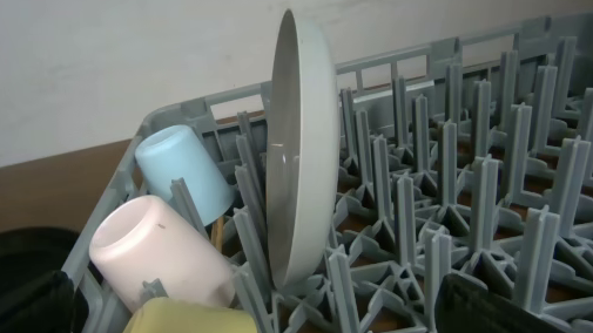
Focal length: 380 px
Would you say the rack seen at (x=491, y=178) is left or right of the gripper?
Answer:
right
How far does the camera sit from the rack seen at (x=491, y=178)?
Answer:
9.6 inches
